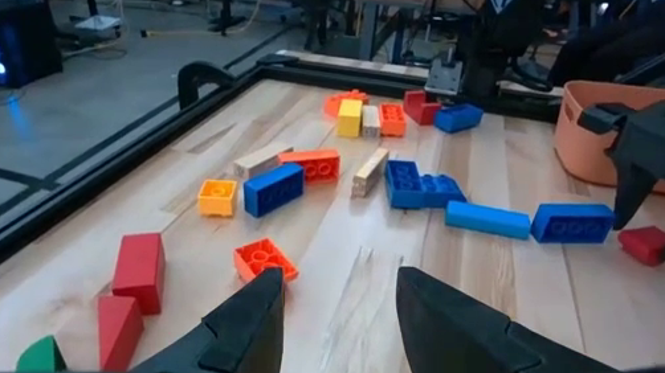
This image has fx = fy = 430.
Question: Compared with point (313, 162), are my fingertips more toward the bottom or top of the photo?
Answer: Bottom.

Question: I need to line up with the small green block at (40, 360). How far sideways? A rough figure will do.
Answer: Left 6 inches.

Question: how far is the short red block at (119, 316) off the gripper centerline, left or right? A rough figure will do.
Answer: Left 5 inches.

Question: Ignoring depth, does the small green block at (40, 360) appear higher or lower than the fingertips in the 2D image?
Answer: Lower.

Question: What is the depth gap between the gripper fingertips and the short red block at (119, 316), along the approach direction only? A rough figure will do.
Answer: 6 inches.

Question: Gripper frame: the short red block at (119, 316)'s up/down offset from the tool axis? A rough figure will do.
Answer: Down 4 inches.

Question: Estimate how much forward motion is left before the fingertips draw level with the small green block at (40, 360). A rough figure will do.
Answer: 4 inches.

